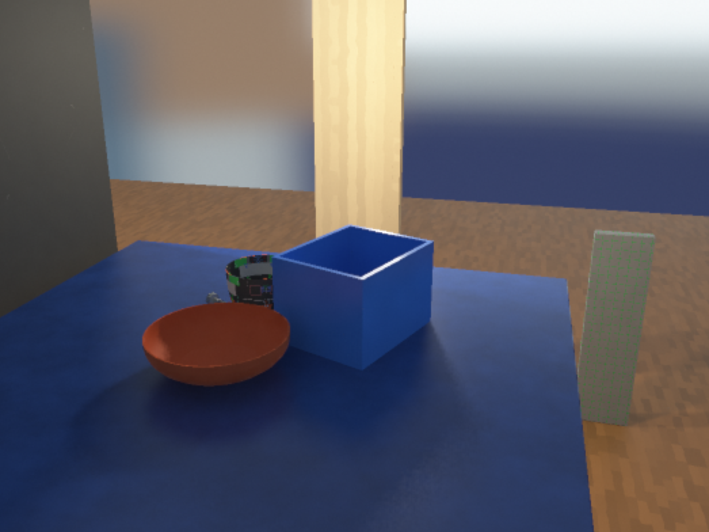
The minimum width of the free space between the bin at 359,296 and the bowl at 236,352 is 1.0 centimeters.
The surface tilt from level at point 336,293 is 90°.
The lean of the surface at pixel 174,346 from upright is 57°.
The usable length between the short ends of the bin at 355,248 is 19.3 centimeters.
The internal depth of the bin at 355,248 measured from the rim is 13.4 centimeters.
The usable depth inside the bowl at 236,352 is 5.1 centimeters.
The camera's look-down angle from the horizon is 20°.
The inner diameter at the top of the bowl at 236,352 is 20.6 centimeters.
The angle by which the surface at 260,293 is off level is 84°.
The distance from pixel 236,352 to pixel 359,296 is 21.7 centimeters.
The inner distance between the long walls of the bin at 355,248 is 15.2 centimeters.
